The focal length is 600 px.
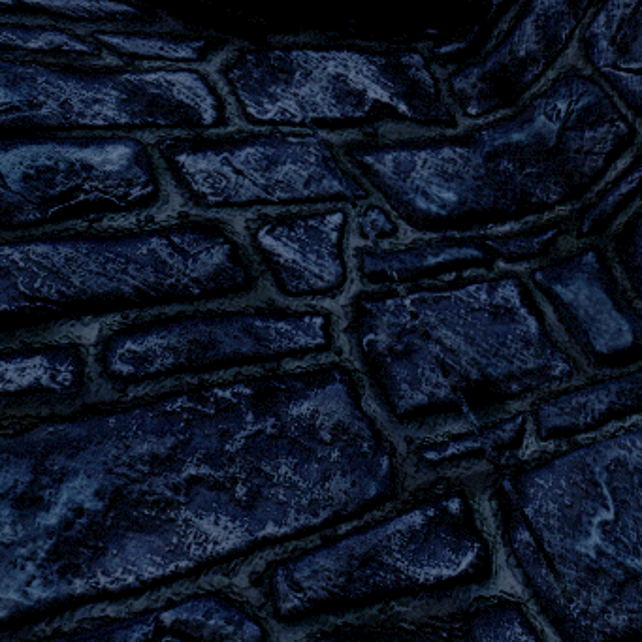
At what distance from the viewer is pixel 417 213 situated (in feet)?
8.82

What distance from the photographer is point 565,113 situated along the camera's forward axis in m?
2.96

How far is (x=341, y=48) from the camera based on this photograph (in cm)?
331

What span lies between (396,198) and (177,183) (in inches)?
34.6

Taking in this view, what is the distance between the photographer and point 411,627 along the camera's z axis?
160 centimetres

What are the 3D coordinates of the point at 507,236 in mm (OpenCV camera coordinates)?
(863, -381, 2743)

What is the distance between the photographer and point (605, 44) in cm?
276

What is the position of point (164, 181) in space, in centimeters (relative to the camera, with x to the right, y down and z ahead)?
(-54, -49, 246)

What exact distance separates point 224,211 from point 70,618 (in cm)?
148

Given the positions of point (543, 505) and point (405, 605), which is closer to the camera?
point (405, 605)

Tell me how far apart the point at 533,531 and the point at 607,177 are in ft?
5.80

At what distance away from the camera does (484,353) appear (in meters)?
2.29

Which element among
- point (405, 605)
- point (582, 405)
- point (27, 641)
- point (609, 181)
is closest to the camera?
point (27, 641)

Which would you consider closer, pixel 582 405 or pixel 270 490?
pixel 270 490

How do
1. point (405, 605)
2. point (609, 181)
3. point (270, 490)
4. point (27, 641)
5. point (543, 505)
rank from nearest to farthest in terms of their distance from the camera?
point (27, 641) < point (405, 605) < point (270, 490) < point (543, 505) < point (609, 181)

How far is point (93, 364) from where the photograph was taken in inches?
76.2

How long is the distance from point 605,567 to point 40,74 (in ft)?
8.99

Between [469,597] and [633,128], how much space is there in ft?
7.18

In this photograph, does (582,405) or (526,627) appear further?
(582,405)

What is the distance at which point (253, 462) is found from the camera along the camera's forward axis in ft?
6.00

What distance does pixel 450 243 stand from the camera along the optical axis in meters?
2.62

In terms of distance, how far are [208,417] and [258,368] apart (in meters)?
0.24

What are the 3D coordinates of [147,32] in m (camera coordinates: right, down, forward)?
(-0.69, -1.19, 2.98)
